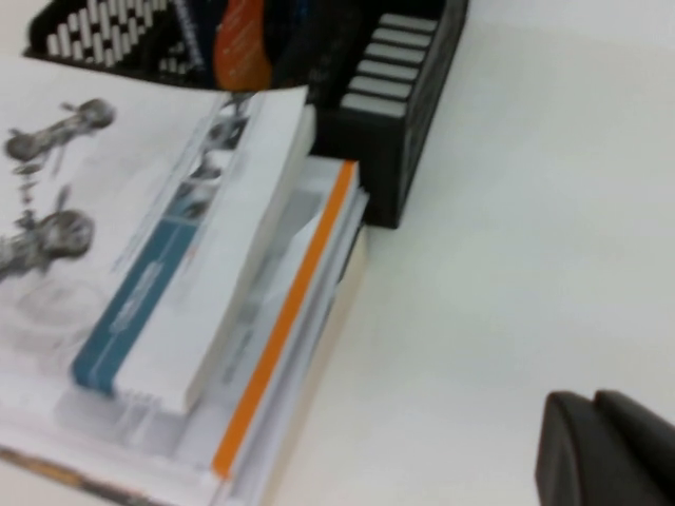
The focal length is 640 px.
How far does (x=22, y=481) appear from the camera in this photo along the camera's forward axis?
338 millimetres

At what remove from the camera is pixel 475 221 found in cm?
43.7

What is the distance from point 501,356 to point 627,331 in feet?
0.26

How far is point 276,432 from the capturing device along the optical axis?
0.30 meters

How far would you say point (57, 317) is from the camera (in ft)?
0.95

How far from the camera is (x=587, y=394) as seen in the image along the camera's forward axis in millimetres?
360

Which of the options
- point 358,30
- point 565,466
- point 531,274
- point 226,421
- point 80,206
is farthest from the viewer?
point 358,30

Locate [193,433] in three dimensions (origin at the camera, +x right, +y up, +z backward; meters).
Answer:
(-0.061, -0.071, -0.275)

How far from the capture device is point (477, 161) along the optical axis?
471mm

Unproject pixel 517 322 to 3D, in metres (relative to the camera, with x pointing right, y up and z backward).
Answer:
(0.110, -0.034, -0.389)

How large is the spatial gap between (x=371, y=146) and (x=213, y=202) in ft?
0.34

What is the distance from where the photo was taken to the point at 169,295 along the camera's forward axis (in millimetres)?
298

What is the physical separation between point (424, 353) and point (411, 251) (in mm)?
76

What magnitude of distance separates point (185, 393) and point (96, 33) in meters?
0.31

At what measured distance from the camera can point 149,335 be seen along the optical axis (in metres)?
0.28

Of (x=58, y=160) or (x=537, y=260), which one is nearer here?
(x=58, y=160)

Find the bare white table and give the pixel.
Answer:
(505, 211)

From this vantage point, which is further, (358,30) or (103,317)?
(358,30)
